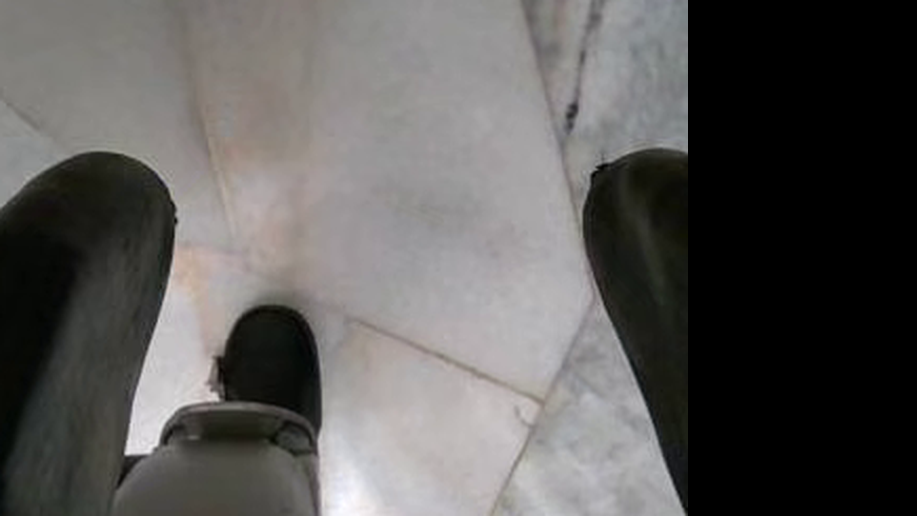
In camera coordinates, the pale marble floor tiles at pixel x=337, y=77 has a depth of 62cm.
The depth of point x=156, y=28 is 62cm.
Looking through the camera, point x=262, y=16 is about 62cm away.
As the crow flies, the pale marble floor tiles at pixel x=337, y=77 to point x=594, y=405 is 32cm.
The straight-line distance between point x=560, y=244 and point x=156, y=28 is 34cm.
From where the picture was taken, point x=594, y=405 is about 65cm away.
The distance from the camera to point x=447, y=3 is 62cm.
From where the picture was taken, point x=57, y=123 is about 62cm away.
